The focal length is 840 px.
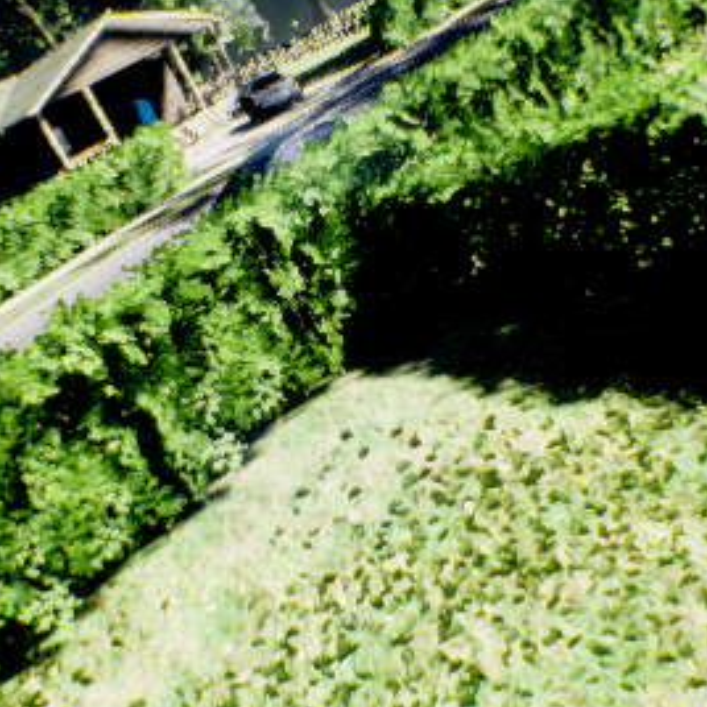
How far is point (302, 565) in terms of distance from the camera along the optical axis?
6388 mm

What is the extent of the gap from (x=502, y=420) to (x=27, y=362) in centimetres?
411

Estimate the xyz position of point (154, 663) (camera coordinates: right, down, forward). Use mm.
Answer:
(-1436, 2196, 6193)

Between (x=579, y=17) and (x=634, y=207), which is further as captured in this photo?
(x=579, y=17)

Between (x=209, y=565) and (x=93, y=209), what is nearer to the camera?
(x=209, y=565)

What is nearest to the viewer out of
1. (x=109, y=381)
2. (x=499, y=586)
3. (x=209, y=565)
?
(x=499, y=586)

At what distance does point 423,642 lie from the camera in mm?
5173

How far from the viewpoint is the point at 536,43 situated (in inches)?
438

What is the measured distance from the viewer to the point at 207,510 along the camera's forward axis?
7.78m

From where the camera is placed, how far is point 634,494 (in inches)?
213

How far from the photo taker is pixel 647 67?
1385cm

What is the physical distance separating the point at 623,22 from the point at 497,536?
9811 millimetres

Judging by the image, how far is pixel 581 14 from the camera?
12103 mm

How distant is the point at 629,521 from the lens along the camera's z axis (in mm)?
5228

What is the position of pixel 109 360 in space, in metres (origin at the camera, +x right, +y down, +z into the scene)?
(-2.09, 0.04, 7.19)

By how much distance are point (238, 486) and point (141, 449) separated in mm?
984

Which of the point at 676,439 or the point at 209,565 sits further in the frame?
the point at 209,565

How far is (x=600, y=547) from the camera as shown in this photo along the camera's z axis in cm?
513

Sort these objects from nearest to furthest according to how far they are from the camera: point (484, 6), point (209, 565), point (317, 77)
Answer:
point (209, 565) → point (484, 6) → point (317, 77)

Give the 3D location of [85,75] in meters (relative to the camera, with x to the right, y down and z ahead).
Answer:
(-11.52, -12.01, 35.13)

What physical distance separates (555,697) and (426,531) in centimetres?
180

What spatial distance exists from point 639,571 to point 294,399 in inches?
188

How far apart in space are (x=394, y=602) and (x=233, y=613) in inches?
54.9
